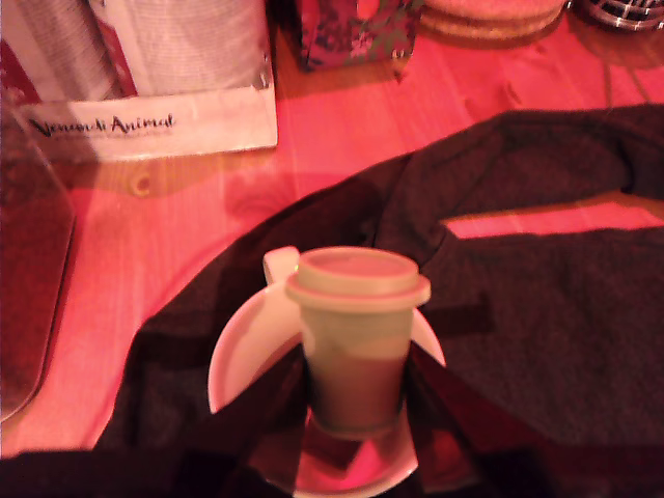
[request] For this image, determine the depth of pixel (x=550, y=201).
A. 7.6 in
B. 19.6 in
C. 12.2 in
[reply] C. 12.2 in
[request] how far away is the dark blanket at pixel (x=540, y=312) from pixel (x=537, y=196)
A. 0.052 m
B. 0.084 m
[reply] B. 0.084 m
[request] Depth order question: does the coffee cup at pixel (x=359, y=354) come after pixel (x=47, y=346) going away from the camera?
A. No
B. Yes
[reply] A. No
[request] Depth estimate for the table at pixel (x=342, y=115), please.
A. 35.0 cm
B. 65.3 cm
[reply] A. 35.0 cm
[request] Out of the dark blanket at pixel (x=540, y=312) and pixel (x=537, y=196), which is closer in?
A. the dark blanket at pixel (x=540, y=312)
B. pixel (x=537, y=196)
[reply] A. the dark blanket at pixel (x=540, y=312)
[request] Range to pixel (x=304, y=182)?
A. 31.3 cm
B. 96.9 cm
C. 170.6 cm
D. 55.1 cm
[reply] A. 31.3 cm
